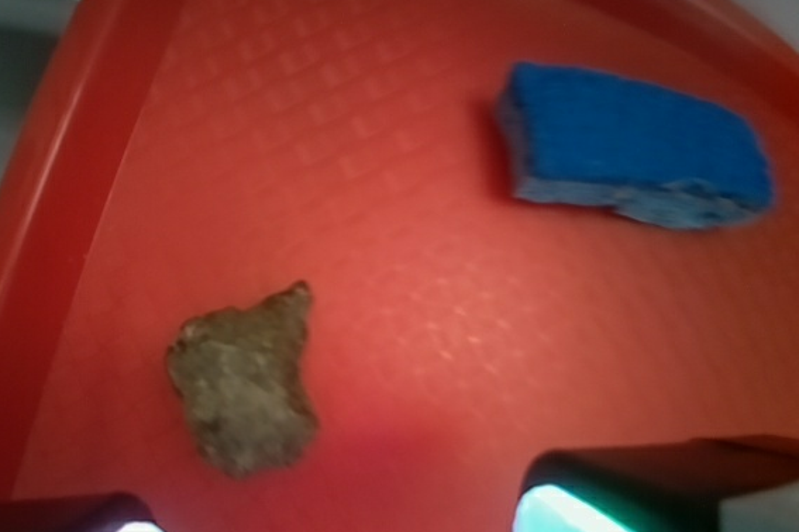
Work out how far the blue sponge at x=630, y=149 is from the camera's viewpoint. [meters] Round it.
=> It's roughly 0.10m from the lens.
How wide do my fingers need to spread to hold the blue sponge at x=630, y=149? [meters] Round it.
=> Looks like 0.03m.
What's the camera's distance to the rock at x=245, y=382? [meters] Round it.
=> Roughly 0.08m.
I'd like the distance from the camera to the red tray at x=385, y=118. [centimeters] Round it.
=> Its depth is about 12cm.
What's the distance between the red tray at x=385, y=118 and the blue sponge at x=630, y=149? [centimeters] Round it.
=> The distance is about 6cm.
